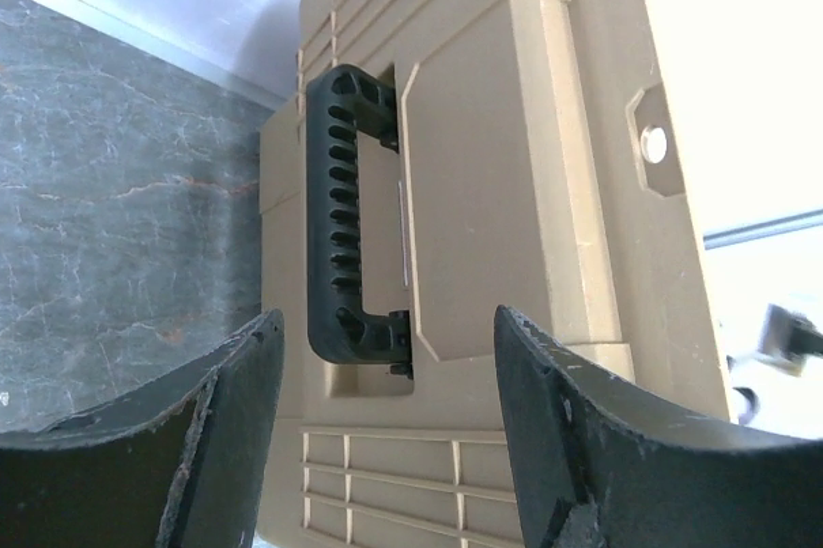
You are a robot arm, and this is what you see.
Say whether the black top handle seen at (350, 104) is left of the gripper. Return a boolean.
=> True
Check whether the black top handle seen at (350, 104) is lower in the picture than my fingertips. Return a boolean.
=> False.
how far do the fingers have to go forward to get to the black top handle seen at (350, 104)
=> About 13.1 centimetres.
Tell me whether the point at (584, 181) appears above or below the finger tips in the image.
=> Above.
